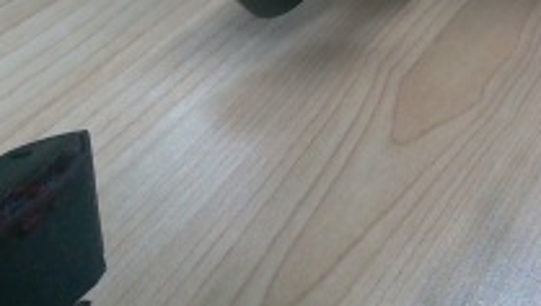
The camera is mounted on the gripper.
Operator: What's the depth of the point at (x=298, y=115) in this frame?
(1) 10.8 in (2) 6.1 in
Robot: (2)
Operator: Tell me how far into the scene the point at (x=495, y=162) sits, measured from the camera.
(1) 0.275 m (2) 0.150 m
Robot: (2)
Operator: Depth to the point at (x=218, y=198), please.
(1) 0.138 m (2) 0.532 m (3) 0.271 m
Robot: (1)
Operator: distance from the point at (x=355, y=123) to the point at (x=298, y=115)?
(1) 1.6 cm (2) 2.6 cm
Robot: (1)
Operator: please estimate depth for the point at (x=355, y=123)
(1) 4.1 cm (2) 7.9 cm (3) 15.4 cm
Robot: (3)
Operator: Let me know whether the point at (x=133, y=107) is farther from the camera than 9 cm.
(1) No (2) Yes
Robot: (2)
